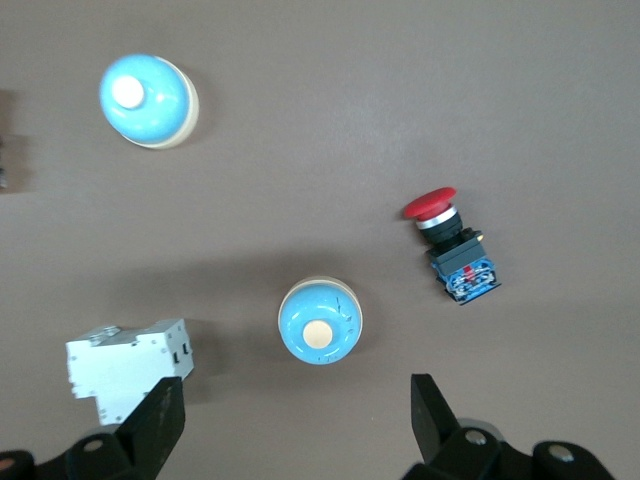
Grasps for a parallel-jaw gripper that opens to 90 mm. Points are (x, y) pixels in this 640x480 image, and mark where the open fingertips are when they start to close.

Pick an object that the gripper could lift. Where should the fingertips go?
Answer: [[266, 310], [375, 323]]

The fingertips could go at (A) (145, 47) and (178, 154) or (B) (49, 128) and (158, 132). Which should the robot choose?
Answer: A

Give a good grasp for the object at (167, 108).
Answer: [[132, 157], [179, 51]]

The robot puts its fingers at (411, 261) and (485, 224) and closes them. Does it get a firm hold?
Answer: Yes

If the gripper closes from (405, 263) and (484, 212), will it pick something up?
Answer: Yes

